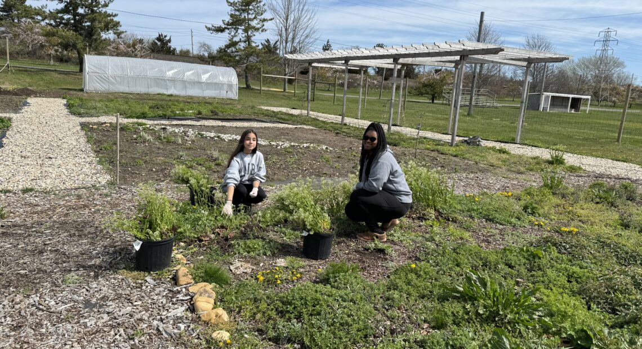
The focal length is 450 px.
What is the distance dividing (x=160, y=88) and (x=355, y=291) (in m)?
26.4

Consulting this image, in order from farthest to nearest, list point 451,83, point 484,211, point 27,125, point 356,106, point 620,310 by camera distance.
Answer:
1. point 451,83
2. point 356,106
3. point 27,125
4. point 484,211
5. point 620,310

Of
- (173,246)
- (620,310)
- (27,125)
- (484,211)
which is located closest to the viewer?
(620,310)

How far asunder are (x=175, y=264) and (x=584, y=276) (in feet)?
11.7

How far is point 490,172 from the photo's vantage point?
8.90 meters

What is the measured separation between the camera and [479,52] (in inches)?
428

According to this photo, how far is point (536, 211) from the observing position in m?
5.91

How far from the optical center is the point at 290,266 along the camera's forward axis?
12.7 ft

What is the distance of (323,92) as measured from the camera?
4156 centimetres

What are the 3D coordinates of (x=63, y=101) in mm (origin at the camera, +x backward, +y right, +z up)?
(-18828, -10898, 3109)

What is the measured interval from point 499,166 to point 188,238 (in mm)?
7410

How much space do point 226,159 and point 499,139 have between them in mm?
9798

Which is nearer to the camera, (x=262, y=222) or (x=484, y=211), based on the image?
(x=262, y=222)

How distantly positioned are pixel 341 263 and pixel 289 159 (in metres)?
5.49

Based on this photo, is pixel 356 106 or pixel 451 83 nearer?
pixel 356 106

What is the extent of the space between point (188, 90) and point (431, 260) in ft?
86.2

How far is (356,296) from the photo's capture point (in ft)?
10.7

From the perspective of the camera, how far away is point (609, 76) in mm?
54125

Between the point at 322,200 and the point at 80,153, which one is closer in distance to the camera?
the point at 322,200

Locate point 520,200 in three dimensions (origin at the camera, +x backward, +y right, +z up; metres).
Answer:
(-6.60, 2.95, -0.39)

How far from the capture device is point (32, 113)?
1393 cm

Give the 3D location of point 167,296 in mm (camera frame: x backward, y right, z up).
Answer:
(-3258, -1123, -892)

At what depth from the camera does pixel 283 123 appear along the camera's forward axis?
16.0 metres
